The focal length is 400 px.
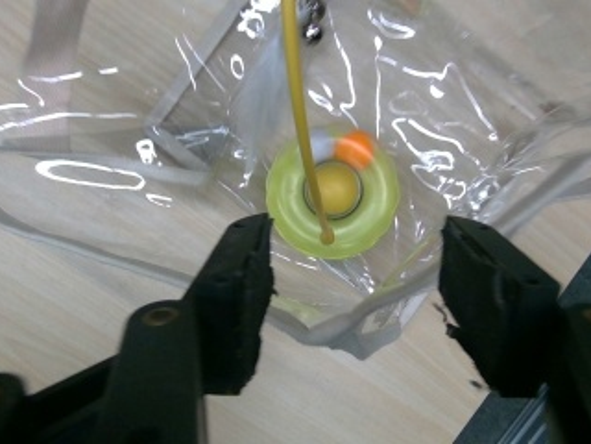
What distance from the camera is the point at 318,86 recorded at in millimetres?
300

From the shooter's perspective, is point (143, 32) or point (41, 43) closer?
point (41, 43)

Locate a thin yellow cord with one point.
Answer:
(300, 111)

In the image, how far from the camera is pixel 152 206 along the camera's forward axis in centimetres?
30.6

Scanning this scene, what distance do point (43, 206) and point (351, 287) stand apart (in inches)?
9.37

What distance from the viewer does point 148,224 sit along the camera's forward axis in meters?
0.308

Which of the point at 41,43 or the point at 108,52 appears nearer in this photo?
the point at 41,43

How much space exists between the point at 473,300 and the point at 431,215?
0.239m

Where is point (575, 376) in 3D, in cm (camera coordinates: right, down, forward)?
(4.2, 2.3, 5.8)

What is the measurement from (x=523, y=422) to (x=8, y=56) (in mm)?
1314

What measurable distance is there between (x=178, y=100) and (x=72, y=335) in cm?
19.4

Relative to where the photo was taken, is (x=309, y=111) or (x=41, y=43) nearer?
(x=41, y=43)

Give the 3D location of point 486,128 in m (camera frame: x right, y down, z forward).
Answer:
(0.150, -0.073, 0.305)

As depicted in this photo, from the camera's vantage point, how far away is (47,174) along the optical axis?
30.3cm

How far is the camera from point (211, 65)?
11.69 inches

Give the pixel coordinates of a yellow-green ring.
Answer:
(333,198)

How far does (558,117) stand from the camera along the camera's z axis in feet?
1.002

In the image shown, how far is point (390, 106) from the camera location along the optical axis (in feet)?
0.991

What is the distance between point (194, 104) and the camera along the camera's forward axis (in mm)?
300
